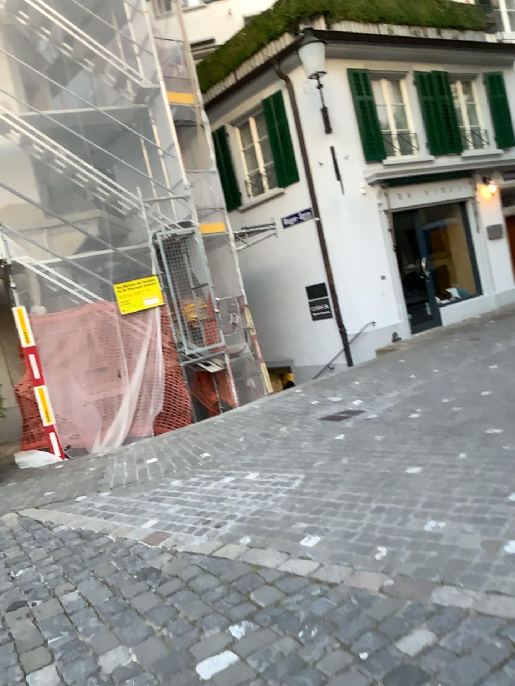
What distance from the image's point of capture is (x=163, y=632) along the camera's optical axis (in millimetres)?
2580

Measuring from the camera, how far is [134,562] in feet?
11.3

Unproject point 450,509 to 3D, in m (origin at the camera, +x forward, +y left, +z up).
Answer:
(3.16, -1.08, -0.96)

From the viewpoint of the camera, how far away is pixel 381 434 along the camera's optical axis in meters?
4.91

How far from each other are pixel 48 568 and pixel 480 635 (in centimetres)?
268

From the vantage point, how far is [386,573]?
105 inches

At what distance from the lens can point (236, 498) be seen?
4.15 metres

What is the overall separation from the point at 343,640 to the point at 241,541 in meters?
1.22

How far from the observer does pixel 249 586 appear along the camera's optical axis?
2.84 m

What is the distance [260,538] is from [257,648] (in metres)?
1.06

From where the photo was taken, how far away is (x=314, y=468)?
4.41 metres

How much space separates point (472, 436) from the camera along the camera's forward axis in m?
4.33

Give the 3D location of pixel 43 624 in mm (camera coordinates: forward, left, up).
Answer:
(2877, 1078, -1461)

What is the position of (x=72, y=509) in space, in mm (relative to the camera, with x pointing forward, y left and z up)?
(4824, 1557, -1472)

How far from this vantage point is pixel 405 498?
3451 mm
